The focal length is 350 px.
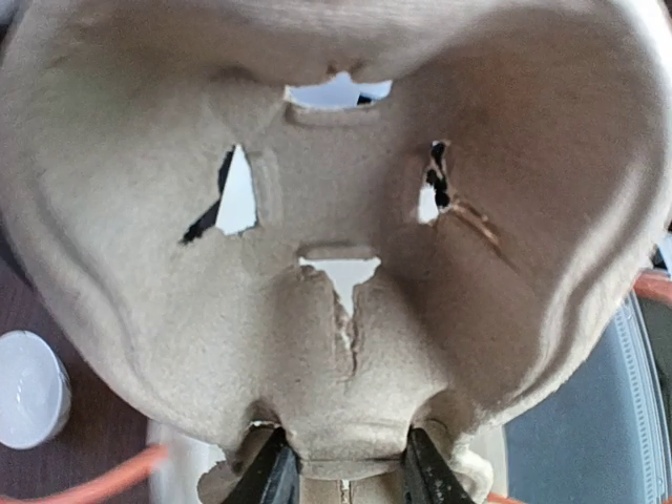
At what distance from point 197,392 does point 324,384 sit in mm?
30

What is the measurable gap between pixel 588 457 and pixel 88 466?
0.651 meters

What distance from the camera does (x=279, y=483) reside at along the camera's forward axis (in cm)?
7.0

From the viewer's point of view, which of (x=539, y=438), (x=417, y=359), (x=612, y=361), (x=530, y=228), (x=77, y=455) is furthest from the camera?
(x=612, y=361)

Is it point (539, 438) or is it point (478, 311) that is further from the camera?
point (539, 438)

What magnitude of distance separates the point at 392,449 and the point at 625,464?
62.0 centimetres

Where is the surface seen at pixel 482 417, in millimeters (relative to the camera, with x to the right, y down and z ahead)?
(33, 37, 74)

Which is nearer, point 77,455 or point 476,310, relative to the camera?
point 476,310

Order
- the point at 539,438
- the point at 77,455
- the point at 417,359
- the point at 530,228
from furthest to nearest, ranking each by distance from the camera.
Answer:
the point at 539,438 > the point at 77,455 > the point at 417,359 > the point at 530,228

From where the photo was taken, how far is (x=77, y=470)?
0.833 feet

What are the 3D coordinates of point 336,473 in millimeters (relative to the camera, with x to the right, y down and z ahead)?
(-2, 54, 80)

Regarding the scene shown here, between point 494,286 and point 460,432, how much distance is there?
3.8 centimetres

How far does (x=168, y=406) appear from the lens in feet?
0.221

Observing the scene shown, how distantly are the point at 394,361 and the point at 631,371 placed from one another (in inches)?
26.60

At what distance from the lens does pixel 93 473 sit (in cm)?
25.9

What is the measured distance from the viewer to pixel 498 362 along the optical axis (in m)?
0.072

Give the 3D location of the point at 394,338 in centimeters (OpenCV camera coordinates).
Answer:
(1.2, 1.9, 8.8)

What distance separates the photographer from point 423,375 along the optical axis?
0.277ft

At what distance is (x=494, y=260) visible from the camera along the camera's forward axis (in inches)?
2.88

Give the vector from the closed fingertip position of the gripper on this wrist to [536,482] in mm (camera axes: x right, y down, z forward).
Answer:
(250, 237, 264)

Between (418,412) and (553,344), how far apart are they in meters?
0.038

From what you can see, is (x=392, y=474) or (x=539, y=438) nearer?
(x=392, y=474)

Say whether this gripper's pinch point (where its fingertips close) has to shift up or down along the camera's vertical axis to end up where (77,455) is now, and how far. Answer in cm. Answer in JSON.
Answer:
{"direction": "down", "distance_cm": 15.2}

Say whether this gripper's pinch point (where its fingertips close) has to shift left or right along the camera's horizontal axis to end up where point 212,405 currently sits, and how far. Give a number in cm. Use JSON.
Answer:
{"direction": "left", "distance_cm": 3.2}

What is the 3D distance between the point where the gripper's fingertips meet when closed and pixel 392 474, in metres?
0.015

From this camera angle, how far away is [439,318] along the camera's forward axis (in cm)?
8.6

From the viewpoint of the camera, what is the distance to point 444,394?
82 mm
